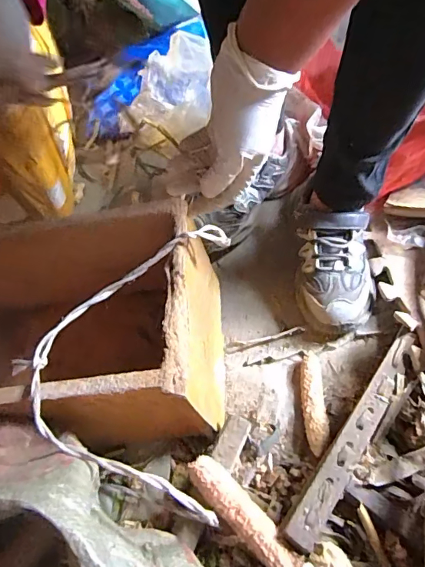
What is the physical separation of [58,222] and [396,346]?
43.2 centimetres

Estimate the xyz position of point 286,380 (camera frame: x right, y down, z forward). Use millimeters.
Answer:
(99, 129, 582)

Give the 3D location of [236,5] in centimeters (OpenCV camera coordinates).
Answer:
(2.9, -31.1, 52.1)

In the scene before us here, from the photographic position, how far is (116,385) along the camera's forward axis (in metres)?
0.406

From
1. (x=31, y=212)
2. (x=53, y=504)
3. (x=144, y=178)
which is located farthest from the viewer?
(x=144, y=178)

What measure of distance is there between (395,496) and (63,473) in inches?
12.73

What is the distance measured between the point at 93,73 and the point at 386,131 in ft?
1.126

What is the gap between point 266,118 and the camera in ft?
1.182

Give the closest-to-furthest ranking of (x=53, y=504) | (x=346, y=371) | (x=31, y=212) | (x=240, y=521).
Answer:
(x=53, y=504) < (x=240, y=521) < (x=346, y=371) < (x=31, y=212)

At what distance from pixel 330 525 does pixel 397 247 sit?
1.319ft

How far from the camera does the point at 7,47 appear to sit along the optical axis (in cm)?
41.3

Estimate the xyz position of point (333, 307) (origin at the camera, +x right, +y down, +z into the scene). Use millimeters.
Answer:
(162, 33, 585)

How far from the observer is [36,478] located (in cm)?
31.8

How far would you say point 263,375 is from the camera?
58.9cm

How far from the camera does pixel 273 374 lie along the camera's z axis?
58.8 centimetres

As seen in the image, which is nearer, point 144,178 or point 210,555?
point 210,555

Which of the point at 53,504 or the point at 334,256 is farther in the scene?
the point at 334,256

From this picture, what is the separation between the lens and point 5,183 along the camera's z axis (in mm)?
649

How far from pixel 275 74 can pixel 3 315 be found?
50.4 centimetres

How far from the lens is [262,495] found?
491 mm

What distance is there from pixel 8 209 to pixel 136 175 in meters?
0.211

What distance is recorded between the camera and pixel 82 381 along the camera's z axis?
413 mm
